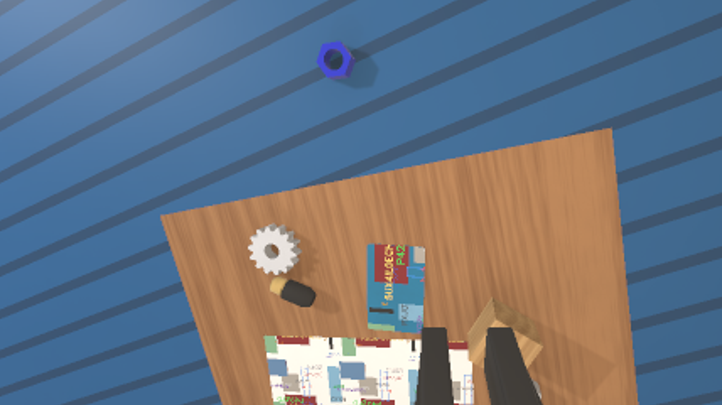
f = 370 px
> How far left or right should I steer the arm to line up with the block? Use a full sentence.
The arm's lateral step to align the jaws with the block is 5.9 centimeters to the right.
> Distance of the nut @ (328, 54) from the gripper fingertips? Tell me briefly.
Measured from the fingertips, the nut @ (328, 54) is 28.5 centimeters away.
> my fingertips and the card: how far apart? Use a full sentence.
From the end effector fingertips to the card it is 26.4 centimeters.
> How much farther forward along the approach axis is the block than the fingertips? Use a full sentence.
The remaining forward travel before the fingers are even with the block is 18.3 centimeters.
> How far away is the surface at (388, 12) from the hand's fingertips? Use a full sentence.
Right now, the surface at (388, 12) is 29.0 centimeters from the gripper tips.
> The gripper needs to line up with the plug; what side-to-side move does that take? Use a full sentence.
The lateral move that lines the hand up with the plug is 12.7 centimeters to the left.
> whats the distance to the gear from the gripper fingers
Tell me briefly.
The gear sits 30.0 centimeters from the gripper's fingertips.
